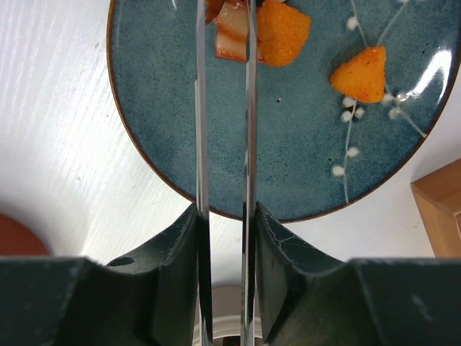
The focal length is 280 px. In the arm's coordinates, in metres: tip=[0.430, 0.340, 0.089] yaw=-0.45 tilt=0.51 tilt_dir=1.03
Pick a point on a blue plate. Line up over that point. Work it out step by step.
Blue plate: pixel (324, 158)
Spot straight below the gripper: (223, 166)
Gap right in the image ≈ 0.075 m
Gap up in the image ≈ 0.005 m
Image right, in the arm's axes = (cos(yaw), sin(yaw)) = (cos(-0.45), sin(-0.45)) = (0.900, -0.435)
Image up, in the arm's axes = (-sin(yaw), cos(yaw)) = (0.435, 0.900)
Move = gap right * image right + gap up * image up = 0.075 * (0.900, -0.435) + 0.005 * (0.435, 0.900) = (0.070, -0.028) m
Target = tip + move = (0.430, 0.340) + (0.070, -0.028) = (0.500, 0.312) m
Length of the move = sqrt(0.070^2 + (-0.028)^2) = 0.075 m
Lined up already (within 0.02 m)? 0.075 >= 0.02, so no
